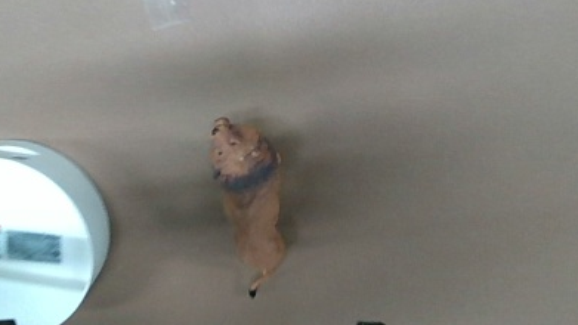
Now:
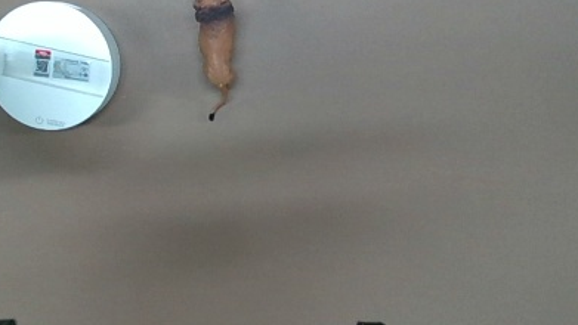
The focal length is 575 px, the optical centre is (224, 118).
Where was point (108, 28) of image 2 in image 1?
[84, 173]
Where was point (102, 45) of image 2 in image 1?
[73, 213]
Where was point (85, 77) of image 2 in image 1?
[55, 257]
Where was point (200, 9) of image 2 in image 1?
[221, 175]
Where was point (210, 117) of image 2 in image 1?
[251, 293]
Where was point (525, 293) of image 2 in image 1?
out of view
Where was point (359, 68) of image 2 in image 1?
[480, 204]
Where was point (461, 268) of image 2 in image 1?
out of view
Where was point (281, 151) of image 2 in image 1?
out of view
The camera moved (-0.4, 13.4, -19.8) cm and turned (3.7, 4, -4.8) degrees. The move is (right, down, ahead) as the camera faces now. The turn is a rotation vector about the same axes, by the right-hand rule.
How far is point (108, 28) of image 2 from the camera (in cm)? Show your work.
In image 1: (84, 173)
Lens distortion: small
Corrected for the turn = (84, 173) rotated by (-3.7, -4, 4.8) degrees = (34, 198)
Parallax in y = 198 - 28 = 170 px
Pixels from centre = 198 - 118 = 80 px
Depth = (focal length * move down - pixels from centre * move ahead) / parallax = (575 * 13.4 - 80 * (-19.8)) / 170 = (7705 - (-1584)) / 170 = 9289 / 170 = 54.6 cm
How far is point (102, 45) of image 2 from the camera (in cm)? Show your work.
In image 1: (73, 213)
Lens distortion: small
Corrected for the turn = (73, 213) rotated by (-3.7, -4, 4.8) degrees = (18, 239)
Parallax in y = 239 - 45 = 194 px
Pixels from centre = 239 - 118 = 121 px
Depth = (focal length * move down - pixels from centre * move ahead) / parallax = (575 * 13.4 - 121 * (-19.8)) / 194 = (7705 - (-2395.8)) / 194 = 10100.8 / 194 = 52.1 cm
